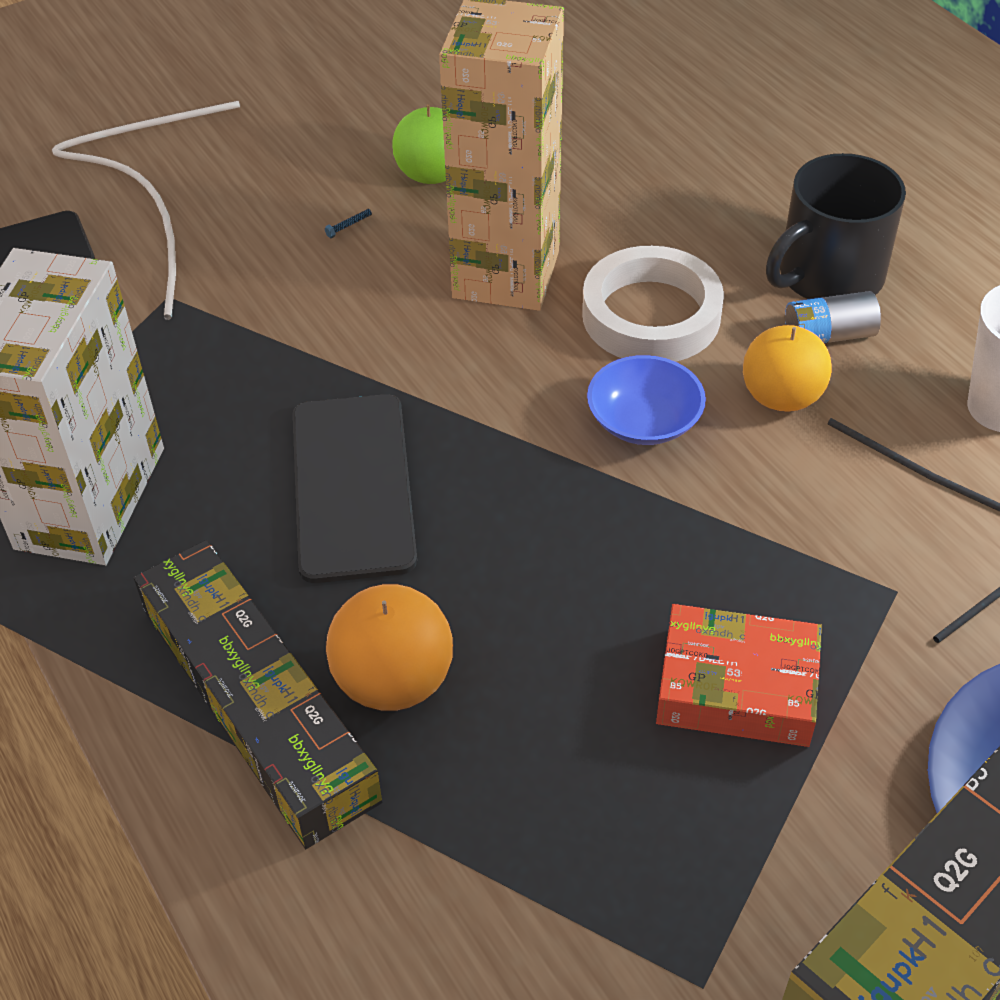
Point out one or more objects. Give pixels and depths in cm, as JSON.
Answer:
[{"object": "box", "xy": [740, 675], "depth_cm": 87.5}]

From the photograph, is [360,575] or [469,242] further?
[469,242]

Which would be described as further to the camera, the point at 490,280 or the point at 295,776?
the point at 490,280

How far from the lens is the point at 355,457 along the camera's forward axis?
1.02 metres

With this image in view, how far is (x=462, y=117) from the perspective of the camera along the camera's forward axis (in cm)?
100.5

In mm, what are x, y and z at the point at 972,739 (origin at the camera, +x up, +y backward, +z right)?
(-138, -864, 273)

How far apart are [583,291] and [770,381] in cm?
16.5

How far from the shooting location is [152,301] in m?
1.14

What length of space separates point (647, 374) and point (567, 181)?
0.24 meters

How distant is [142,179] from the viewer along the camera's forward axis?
122.3 cm

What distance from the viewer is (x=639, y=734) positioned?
2.896 feet

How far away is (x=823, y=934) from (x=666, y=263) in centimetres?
52.5

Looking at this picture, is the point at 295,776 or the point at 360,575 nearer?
the point at 295,776

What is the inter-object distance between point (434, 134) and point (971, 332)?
439mm

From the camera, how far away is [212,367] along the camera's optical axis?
1088mm

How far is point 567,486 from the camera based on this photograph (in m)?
1.01

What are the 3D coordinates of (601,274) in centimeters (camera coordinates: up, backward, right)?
(16.8, -111.2, 7.5)

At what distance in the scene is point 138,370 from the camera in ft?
3.19
